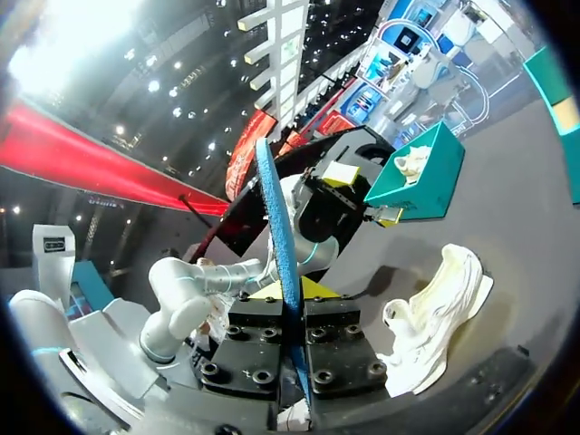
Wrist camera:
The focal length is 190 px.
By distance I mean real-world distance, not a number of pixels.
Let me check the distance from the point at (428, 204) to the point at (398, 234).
Around 8.1 inches.

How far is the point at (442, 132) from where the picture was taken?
Around 17.5 inches.

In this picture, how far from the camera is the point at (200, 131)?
Around 212.3 inches.

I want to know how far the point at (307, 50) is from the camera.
Around 219.3 inches.

